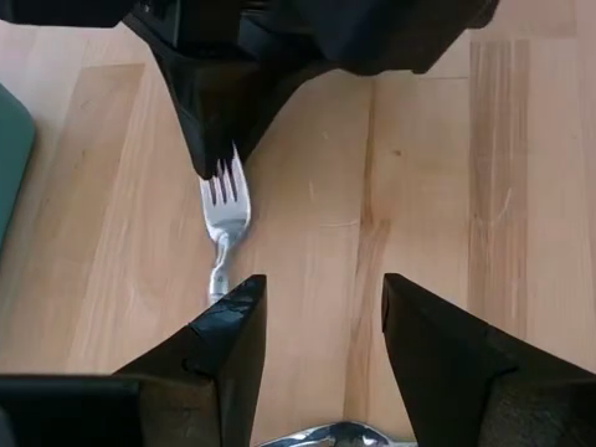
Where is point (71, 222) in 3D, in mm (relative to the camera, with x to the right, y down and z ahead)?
(-131, 0, 227)

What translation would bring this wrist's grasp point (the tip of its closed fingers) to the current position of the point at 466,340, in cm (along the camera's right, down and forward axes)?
(2.3, 0.0, -4.1)

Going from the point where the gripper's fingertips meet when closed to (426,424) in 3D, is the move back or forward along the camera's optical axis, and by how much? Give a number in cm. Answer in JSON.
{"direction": "back", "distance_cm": 3.1}

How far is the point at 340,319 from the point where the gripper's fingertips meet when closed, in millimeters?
78

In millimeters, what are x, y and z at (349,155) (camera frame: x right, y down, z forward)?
(26, -34, 207)

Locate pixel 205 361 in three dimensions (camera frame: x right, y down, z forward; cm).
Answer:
(-1.4, 2.1, 6.2)

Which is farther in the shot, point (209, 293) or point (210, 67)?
point (209, 293)

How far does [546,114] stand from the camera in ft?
0.63

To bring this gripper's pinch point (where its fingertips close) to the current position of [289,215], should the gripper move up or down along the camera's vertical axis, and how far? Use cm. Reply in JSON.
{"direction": "up", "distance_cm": 2.4}

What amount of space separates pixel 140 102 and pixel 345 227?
0.489 feet

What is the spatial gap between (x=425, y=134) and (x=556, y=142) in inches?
2.28

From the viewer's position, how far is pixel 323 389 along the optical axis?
0.571ft

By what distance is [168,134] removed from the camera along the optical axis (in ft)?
0.76

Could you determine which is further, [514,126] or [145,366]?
[514,126]

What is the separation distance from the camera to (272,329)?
7.35 inches

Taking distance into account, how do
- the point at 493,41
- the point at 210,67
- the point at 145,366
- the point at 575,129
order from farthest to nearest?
1. the point at 493,41
2. the point at 575,129
3. the point at 210,67
4. the point at 145,366

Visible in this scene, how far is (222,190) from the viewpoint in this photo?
0.676 ft

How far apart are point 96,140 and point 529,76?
0.24 meters

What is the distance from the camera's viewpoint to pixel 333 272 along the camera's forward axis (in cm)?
19.0

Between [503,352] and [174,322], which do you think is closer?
[503,352]

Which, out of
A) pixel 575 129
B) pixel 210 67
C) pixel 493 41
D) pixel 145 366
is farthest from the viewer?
pixel 493 41

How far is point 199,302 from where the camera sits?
0.650 ft

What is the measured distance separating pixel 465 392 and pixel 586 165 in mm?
164

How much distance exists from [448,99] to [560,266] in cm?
9.3

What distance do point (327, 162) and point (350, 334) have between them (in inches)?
3.40

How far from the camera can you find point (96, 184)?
231mm

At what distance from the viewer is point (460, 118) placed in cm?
20.1
